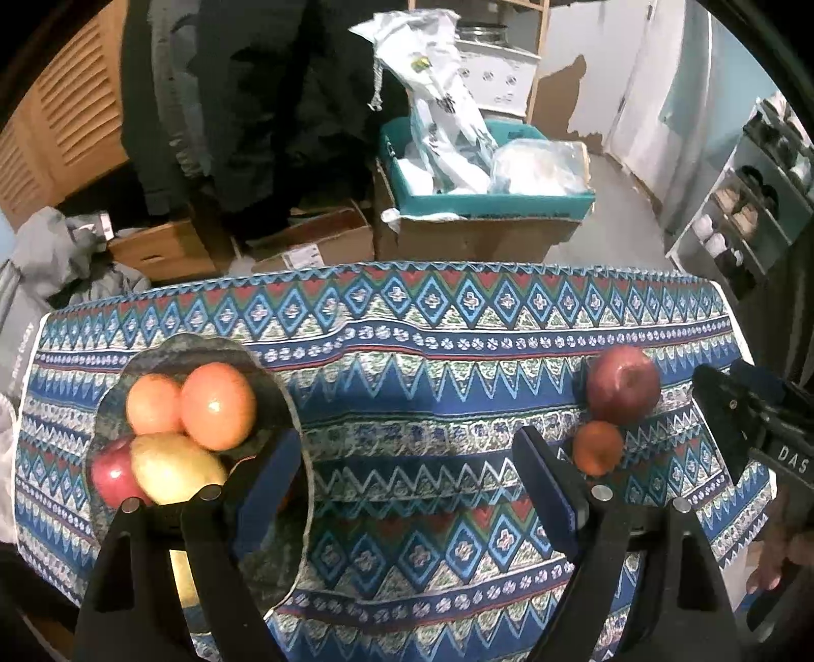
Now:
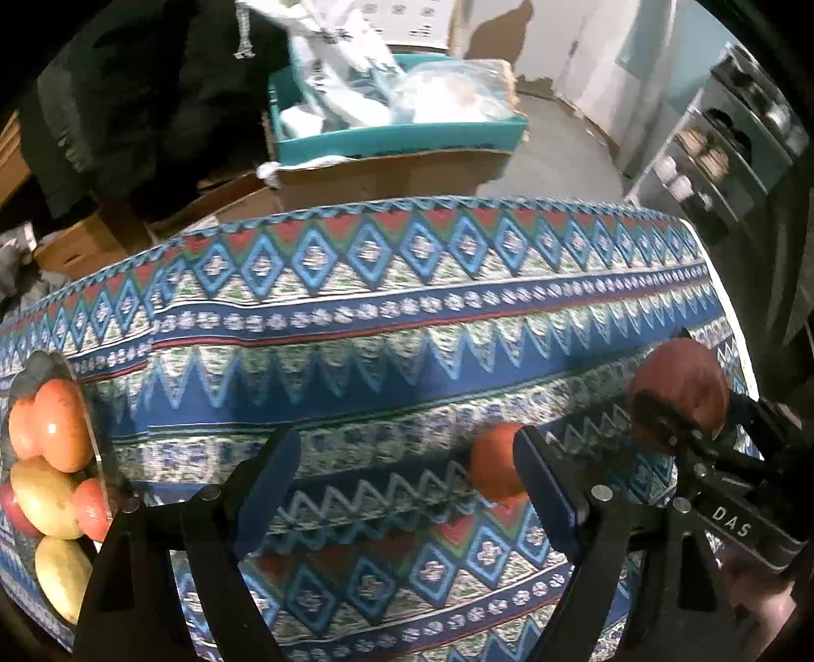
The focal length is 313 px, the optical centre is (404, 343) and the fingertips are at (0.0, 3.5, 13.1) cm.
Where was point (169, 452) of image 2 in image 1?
[366, 432]
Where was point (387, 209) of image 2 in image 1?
[516, 271]
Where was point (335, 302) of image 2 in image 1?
[486, 334]
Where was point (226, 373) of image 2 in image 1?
[416, 375]
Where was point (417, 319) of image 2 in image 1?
[537, 351]
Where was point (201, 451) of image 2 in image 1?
[394, 432]
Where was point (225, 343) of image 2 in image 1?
[414, 354]
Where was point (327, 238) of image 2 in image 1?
[479, 287]
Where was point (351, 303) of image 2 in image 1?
[497, 336]
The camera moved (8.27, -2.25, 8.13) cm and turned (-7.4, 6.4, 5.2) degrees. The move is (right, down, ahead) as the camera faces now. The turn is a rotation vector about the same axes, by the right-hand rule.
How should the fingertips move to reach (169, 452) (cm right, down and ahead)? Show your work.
Match in image 1: (366, 432)
Lens distortion: too large to triangulate
Estimated depth ≈ 12.6 cm
Right of the camera ≈ -12.7 cm
Down from the camera ≈ 5.9 cm
Offset = (right, down, depth) - fingertips = (-12.7, 5.9, 12.6) - (0.0, 3.5, 13.1) = (-12.7, 2.4, -0.5) cm
Between the fingers? no
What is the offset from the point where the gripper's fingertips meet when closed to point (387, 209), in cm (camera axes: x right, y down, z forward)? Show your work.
Match in image 1: (516, 271)
Lens distortion: too large to triangulate
Estimated depth ≈ 20.6 cm
Right of the camera ≈ -1.2 cm
Down from the camera ≈ -9.4 cm
Offset = (right, down, depth) - fingertips = (-1.2, -9.4, 20.6) - (0.0, 3.5, 13.1) = (-1.2, -12.9, 7.5) cm
Between the fingers? no
